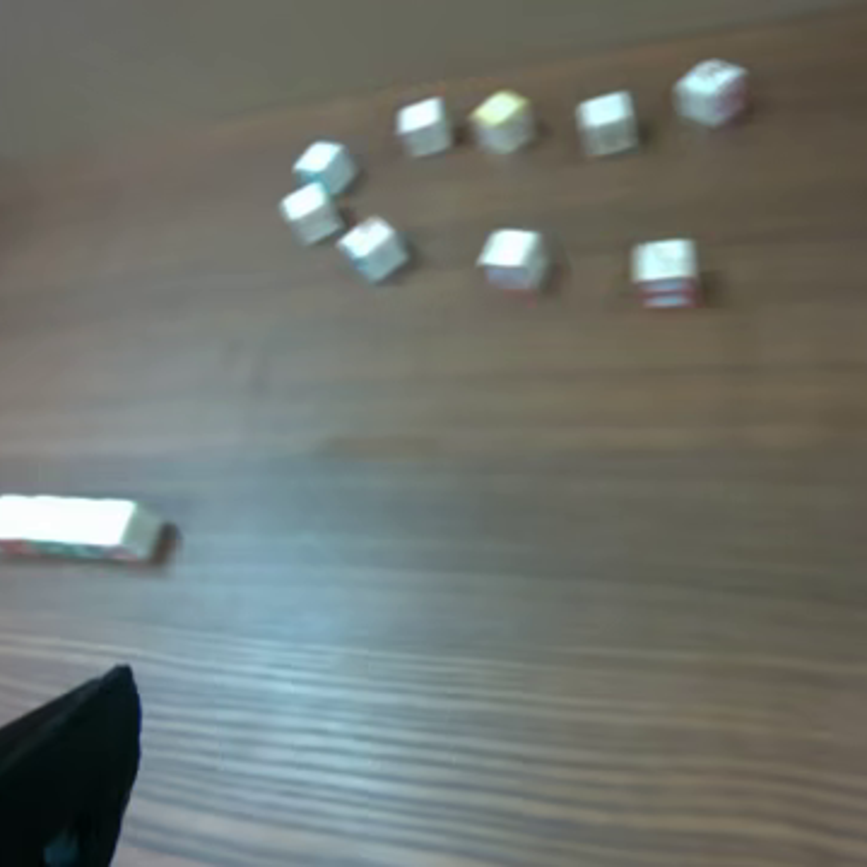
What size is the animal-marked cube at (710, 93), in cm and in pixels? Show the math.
True size ≈ 5.2 cm
Opposite edges: (675, 93), (747, 93)
Size in the image = 747 − 675 = 72 px
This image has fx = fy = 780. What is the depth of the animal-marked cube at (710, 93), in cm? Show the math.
Depth = focal length × true size / size in the image = 780 × 5.2 / 72 = 56.3 cm
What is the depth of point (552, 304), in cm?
52.3
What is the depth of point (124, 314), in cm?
64.9
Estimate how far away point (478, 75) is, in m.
0.682
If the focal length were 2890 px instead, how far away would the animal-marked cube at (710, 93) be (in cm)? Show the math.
Depth = focal length × true size / size in the image = 2890 × 5.2 / 72 = 208.7 cm
